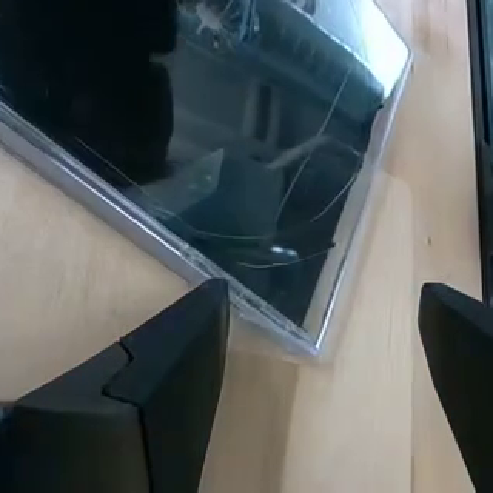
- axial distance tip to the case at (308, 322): 1.0 cm.
